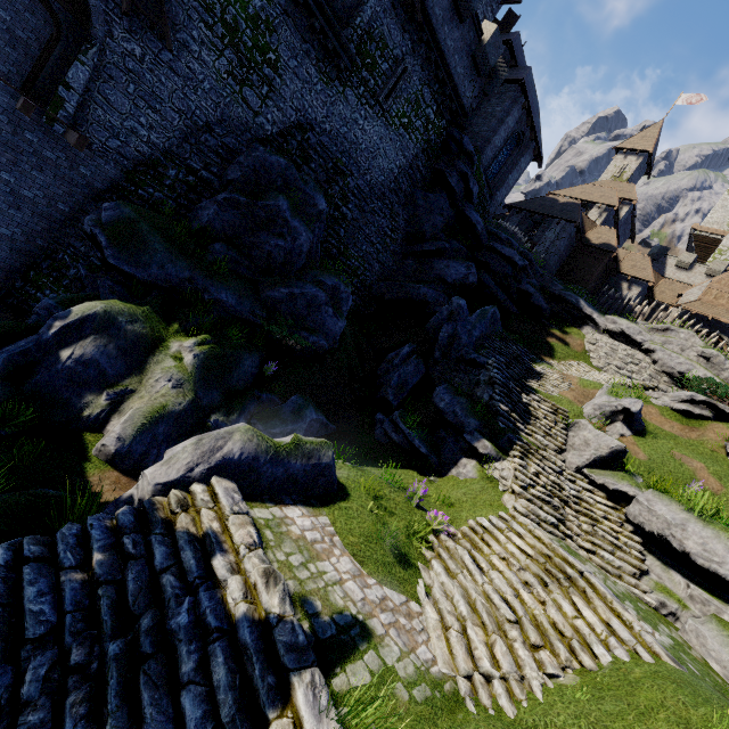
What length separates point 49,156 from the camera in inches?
477

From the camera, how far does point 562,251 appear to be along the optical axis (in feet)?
106

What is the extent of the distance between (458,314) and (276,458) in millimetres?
15493

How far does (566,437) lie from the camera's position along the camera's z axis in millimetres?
14148

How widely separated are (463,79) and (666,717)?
25.8 m

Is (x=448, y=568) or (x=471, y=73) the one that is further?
(x=471, y=73)

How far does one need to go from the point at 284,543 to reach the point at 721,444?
1855 cm

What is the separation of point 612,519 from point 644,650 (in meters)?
5.79

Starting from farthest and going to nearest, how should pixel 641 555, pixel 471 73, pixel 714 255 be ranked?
1. pixel 714 255
2. pixel 471 73
3. pixel 641 555

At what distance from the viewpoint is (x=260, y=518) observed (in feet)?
20.3

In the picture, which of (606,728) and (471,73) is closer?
(606,728)

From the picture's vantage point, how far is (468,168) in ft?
73.2

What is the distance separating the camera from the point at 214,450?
629 cm

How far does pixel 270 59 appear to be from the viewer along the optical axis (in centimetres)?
1469

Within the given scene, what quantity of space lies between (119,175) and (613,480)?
2018cm

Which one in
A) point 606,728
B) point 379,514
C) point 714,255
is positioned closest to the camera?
point 606,728

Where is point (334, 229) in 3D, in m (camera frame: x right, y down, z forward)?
(-1.61, -7.20, 19.45)

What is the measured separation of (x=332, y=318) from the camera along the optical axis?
1628 centimetres

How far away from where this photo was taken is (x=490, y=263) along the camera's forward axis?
24.7m

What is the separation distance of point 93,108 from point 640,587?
71.0 ft

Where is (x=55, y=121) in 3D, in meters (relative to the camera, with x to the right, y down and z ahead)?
(-9.94, -7.81, 11.71)

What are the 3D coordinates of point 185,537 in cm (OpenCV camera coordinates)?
(-258, 248, 524)

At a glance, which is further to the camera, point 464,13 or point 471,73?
point 471,73
